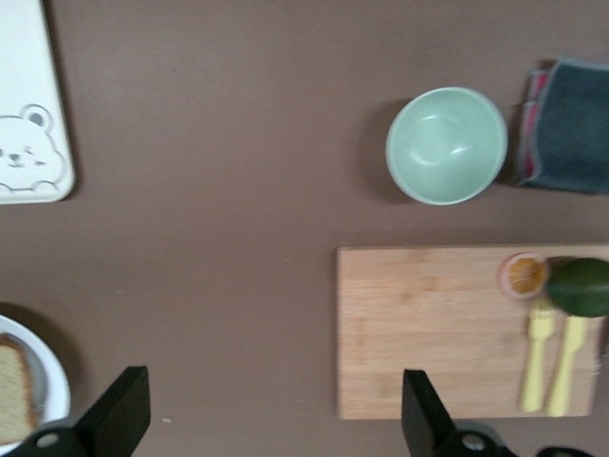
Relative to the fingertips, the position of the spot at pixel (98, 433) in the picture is lower.
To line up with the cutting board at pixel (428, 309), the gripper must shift right.
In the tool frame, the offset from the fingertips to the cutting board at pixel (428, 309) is 6.4 inches right, 3.5 inches down and 14.1 inches forward.
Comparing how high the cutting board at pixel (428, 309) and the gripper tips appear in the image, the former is higher.
